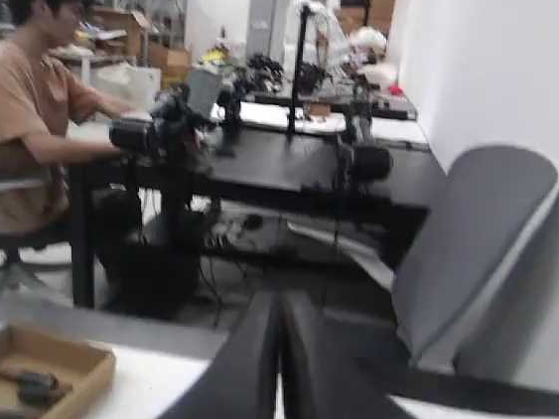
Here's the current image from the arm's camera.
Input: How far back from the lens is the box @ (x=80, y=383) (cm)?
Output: 50.9
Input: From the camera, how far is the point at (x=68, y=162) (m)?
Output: 1.387
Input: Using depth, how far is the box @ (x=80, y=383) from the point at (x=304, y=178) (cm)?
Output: 102.0
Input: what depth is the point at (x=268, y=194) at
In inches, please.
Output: 53.5
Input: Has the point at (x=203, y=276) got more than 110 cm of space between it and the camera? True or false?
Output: true
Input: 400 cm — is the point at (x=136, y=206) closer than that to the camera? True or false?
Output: true
